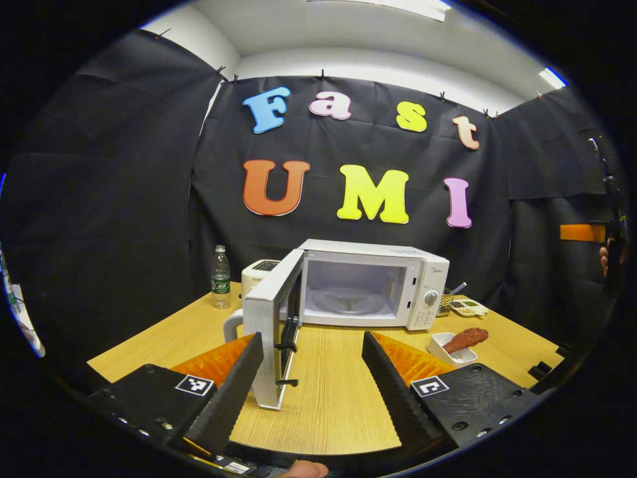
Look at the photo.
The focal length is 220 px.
### I'd like the distance from the camera to the surface at (442, 241). I need it in cm. A rough figure will do. Tell me briefly.
90 centimetres, roughly.

### Along the viewing direction, how far away is the surface at (316, 326)? I need it in cm. A rough figure will do. Tell me briefly.
Roughly 53 centimetres.

### Am I right that the surface at (168, 360) is closer to the camera than the surface at (308, 145), or not? Write 1 for yes and 0 for no.
1

### Say how far the surface at (168, 360) is from the surface at (206, 348). I need it in cm. A rough figure will do. Tell me briefly.
approx 10 centimetres

### Let me know the depth of the surface at (238, 125). I need it in cm. A rough figure will do. Tell me briefly.
Estimated at 88 centimetres.

